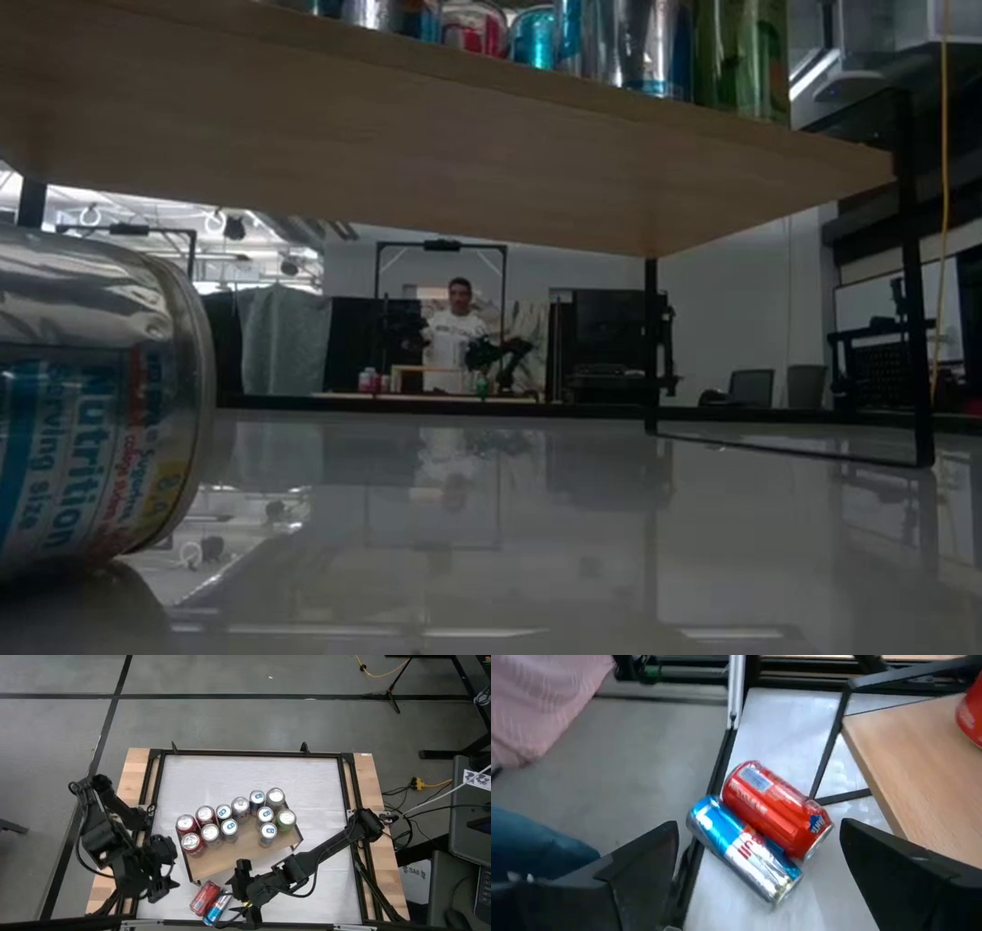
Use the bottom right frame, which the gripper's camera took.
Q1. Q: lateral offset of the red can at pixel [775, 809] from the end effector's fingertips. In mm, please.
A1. Roughly 30 millimetres to the right for the red can at pixel [775, 809].

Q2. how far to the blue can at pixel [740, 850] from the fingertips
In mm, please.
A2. About 146 millimetres from the blue can at pixel [740, 850].

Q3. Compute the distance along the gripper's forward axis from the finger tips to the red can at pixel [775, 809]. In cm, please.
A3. About 14.0 centimetres along the axis.

